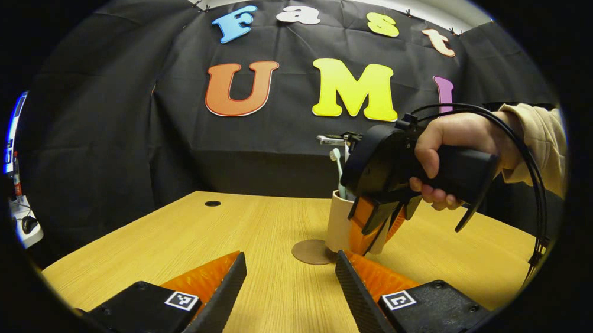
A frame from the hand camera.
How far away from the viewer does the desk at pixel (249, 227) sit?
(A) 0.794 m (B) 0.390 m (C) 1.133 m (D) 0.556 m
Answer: B
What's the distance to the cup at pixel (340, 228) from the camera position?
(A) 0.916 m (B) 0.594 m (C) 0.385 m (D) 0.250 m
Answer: D
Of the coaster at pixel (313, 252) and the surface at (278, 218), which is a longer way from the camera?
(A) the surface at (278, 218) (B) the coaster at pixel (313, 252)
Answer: A
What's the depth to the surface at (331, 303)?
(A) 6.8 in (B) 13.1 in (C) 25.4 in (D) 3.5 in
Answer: A
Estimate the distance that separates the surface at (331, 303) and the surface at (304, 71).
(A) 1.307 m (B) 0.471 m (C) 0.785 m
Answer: C
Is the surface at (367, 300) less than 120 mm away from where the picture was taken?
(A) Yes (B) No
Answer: A
